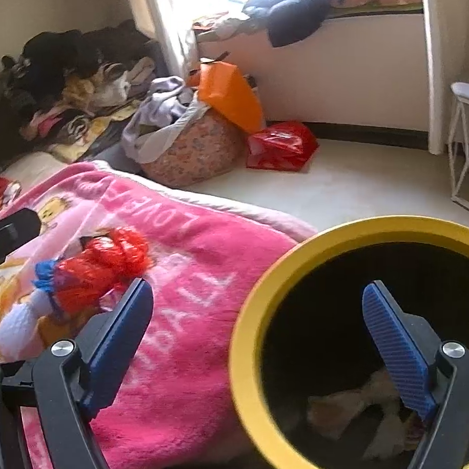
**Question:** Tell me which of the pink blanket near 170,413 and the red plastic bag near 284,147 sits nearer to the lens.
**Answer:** The pink blanket

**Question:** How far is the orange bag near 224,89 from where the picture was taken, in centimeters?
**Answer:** 148.7 centimeters

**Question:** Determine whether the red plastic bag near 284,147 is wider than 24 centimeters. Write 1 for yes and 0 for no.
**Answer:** 1

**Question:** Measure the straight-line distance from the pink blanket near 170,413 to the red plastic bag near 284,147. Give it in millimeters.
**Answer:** 1376 millimeters

